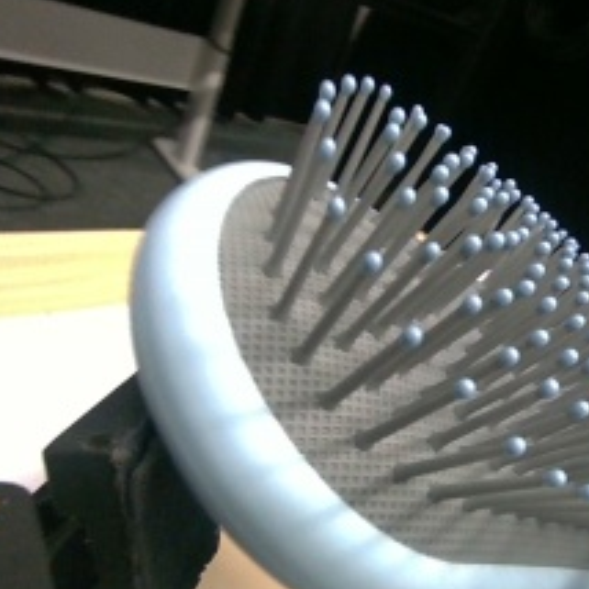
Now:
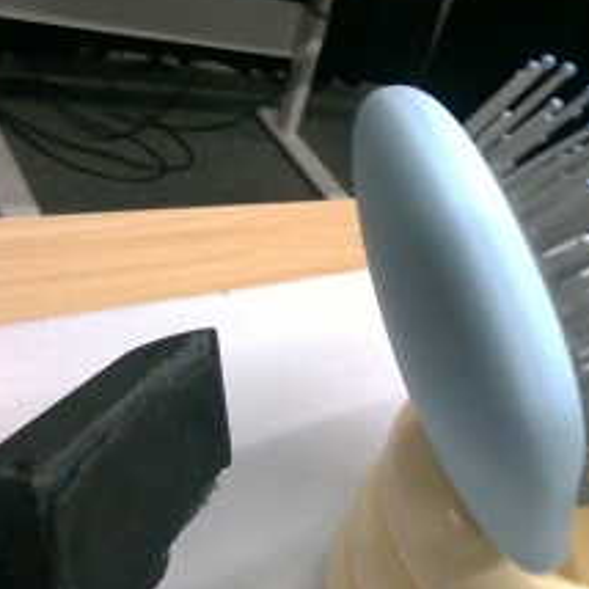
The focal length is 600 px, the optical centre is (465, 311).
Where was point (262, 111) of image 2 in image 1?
[159, 142]
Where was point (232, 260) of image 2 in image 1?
[70, 283]
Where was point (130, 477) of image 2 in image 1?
on the gripper
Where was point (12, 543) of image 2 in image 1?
on the gripper
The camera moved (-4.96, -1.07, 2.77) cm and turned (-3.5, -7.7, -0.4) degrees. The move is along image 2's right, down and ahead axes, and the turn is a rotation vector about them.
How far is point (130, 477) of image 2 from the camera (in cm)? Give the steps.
Same point in image 1: it moves with the camera, so can't triangulate
Depth by eye ≈ 6.5 cm
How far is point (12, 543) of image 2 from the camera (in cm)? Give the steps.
Same point in image 1: it moves with the camera, so can't triangulate
Depth by eye ≈ 5.3 cm
